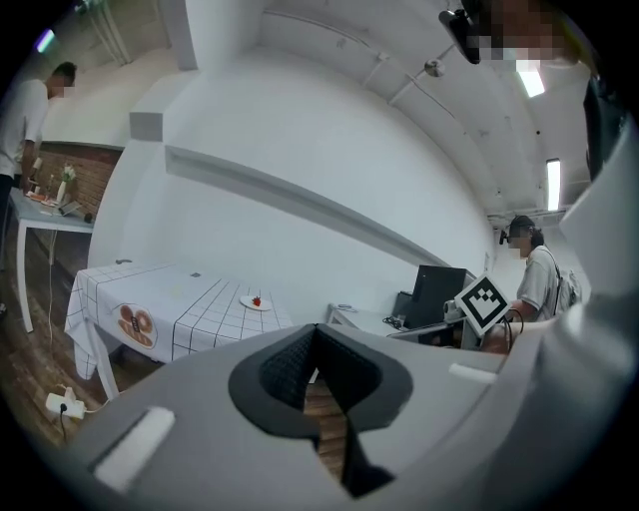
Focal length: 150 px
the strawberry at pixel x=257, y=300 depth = 0.634 metres
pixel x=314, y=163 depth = 0.945 metres
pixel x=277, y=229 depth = 1.019 metres
